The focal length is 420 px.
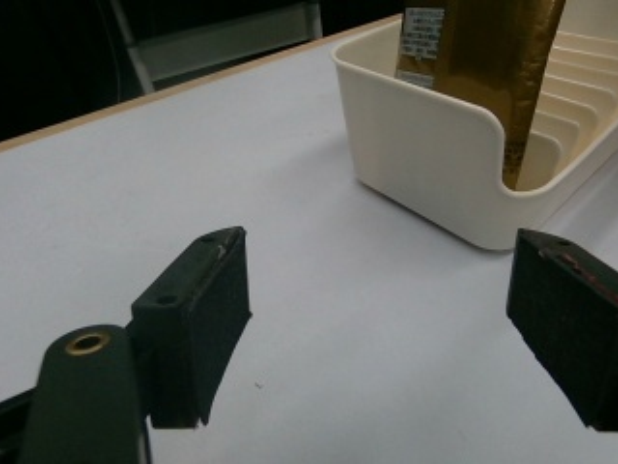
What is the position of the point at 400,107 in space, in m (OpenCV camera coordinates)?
(0.049, -0.066, 0.218)

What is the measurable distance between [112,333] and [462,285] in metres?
0.193

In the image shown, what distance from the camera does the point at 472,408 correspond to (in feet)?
0.572

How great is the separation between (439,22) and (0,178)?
36.2 centimetres

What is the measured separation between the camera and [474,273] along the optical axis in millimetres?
228

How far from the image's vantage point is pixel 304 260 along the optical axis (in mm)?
253

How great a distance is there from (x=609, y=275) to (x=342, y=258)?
18.0 centimetres

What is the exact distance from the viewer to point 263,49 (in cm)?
182.0

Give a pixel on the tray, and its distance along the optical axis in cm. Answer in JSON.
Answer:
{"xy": [433, 145], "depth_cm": 21.6}

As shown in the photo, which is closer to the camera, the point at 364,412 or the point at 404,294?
the point at 364,412

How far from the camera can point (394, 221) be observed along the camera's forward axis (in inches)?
10.55

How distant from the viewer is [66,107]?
148.3 centimetres

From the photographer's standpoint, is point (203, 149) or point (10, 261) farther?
point (203, 149)

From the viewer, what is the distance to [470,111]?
0.605ft

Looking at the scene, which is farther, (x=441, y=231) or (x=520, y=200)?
(x=441, y=231)

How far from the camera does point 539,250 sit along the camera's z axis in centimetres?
8.6

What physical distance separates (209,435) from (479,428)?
4.50 inches

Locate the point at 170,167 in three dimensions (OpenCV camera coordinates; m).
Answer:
(-0.111, -0.053, 0.349)
